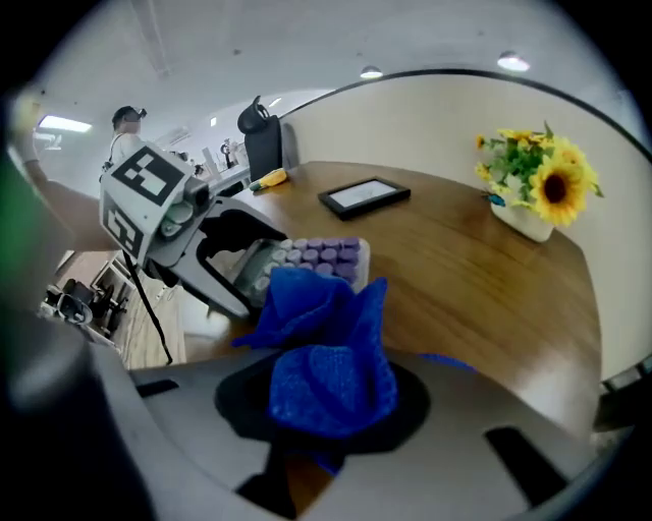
1. Tell me the distance from the viewpoint to pixel x=241, y=287.
15.2 cm
2. How much distance lies between pixel x=241, y=287 and pixel x=436, y=259, point to point?
22.1 cm
3. So how far away from us is pixel x=392, y=139 in this picture?
35.4 cm
4. Given pixel x=251, y=263 and pixel x=383, y=220, return the one farther from the camera.
pixel x=383, y=220
5. Figure out whether pixel x=343, y=233 or pixel x=436, y=259 is nearer the camera.
pixel x=436, y=259
6. how far pixel x=251, y=263 from pixel x=343, y=233
13.3 cm
7. What depth does the camera see pixel x=378, y=258 at?
17.7 cm
